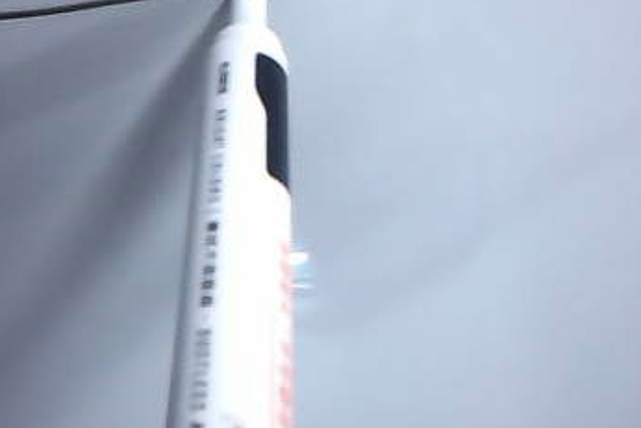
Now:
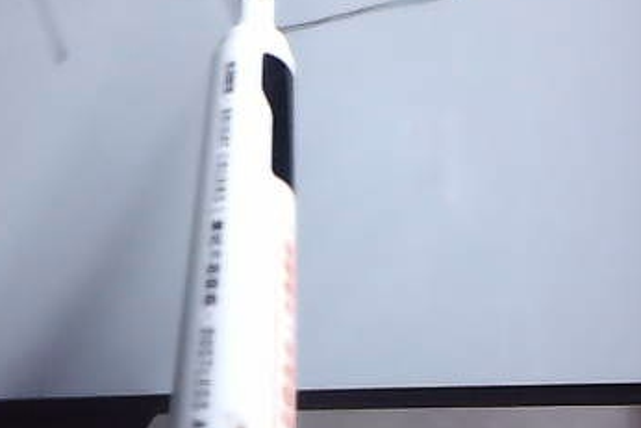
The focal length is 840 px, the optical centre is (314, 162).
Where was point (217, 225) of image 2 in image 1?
moved
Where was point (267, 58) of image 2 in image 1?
moved
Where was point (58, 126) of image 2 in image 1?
out of view
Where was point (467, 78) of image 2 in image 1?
[373, 126]
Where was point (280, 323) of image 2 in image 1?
on the gripper
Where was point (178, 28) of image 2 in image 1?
out of view
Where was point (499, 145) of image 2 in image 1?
[431, 222]
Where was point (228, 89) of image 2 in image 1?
moved
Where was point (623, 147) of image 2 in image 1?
out of view
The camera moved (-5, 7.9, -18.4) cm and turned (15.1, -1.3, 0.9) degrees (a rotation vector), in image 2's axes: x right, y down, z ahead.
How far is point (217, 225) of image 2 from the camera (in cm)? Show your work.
Same point in image 1: it moved, so can't triangulate
Depth ≈ 11.6 cm
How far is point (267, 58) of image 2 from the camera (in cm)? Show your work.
Same point in image 1: it moved, so can't triangulate
Depth ≈ 14.3 cm
